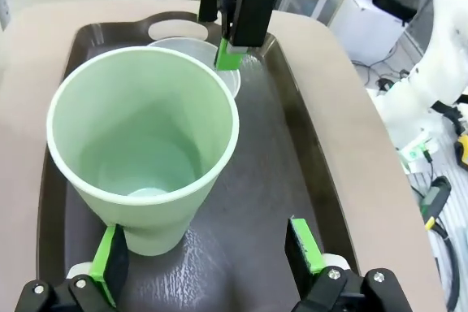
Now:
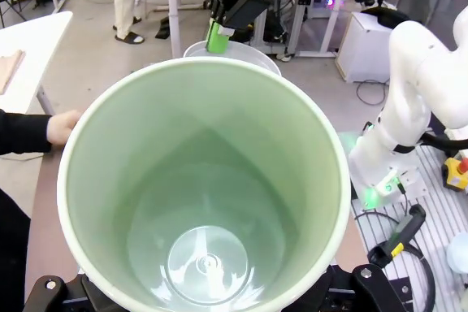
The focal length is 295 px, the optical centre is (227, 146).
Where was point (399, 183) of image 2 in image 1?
[425, 150]
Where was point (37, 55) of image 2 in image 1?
out of view
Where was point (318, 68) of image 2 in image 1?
hidden
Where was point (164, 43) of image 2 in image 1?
out of view
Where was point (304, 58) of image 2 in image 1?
hidden
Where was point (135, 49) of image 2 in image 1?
out of view
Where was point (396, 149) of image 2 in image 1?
[433, 107]
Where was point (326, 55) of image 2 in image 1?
hidden
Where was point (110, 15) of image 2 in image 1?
out of view
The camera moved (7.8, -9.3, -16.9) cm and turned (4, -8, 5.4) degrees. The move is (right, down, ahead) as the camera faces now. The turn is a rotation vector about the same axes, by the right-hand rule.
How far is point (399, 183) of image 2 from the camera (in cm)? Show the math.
In image 1: (425, 150)
Lens distortion: too large to triangulate
Depth by eye ≈ 65.2 cm
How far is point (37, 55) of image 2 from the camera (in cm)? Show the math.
In image 1: out of view, so can't triangulate
Depth by eye ≈ 77.8 cm
